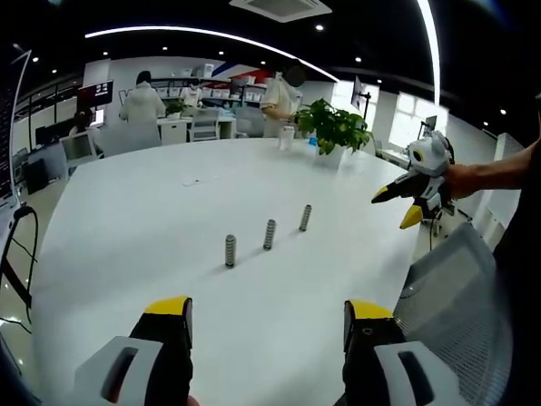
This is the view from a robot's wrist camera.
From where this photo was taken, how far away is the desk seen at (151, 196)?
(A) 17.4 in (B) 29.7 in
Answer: A
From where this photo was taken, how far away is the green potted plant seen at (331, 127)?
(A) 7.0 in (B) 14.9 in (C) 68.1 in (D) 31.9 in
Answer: D
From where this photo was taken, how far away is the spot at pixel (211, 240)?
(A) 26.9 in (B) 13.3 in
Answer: B
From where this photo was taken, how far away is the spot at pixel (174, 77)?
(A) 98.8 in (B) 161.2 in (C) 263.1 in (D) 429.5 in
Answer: B
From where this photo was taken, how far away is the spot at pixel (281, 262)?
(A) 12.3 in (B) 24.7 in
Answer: A
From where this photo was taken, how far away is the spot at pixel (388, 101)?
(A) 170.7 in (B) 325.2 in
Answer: A
